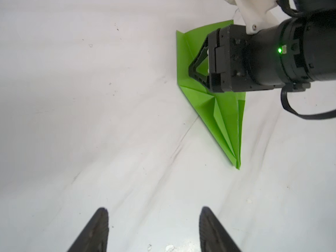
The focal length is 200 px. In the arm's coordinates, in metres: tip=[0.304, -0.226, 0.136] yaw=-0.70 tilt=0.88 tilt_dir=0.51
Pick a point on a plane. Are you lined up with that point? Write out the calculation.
Plane: pixel (219, 113)
Going straight down, the gripper lands at: (103, 201)
Error right in the image ≈ 0.157 m
Error up in the image ≈ 0.106 m
Image right, in the arm's axes = (cos(yaw), sin(yaw)) = (cos(-0.70), sin(-0.70)) = (0.765, -0.644)
Image up, in the arm's axes = (-sin(yaw), cos(yaw)) = (0.644, 0.765)
Move = error right * image right + error up * image up = 0.157 * (0.765, -0.644) + 0.106 * (0.644, 0.765) = (0.188, -0.020) m
Target = tip + move = (0.304, -0.226) + (0.188, -0.020) = (0.492, -0.246) m
Distance to move = sqrt(0.188^2 + (-0.020)^2) = 0.189 m
Lined up (within 0.02 m)? 0.189 >= 0.02, so no
